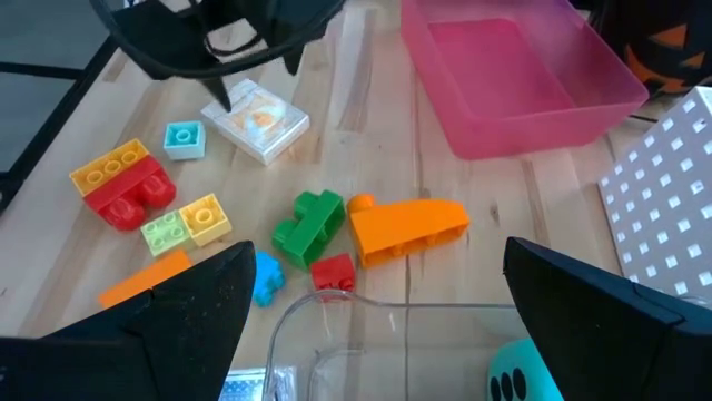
Query: how long is the thing, the green plastic block at <303, 235>
Give it in inches. Format: JSON
Result: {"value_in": 2.6}
Query: What's the actual width across the green plastic block at <303, 235> (inches)? Format: JSON
Result: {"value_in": 1.5}
Query: Not the length, the width: how wide is the small red plastic block at <139, 188> (inches)? Format: JSON
Result: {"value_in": 1.7}
Query: What's the 3D distance the small red plastic block at <139, 188> to the pink plastic tray at <532, 88> (inches)? Format: JSON
Result: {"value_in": 17.3}
Query: Which is further off, the pink plastic tray at <532, 88> or the green plastic block at <303, 235>? Format: JSON
Result: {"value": "pink plastic tray"}
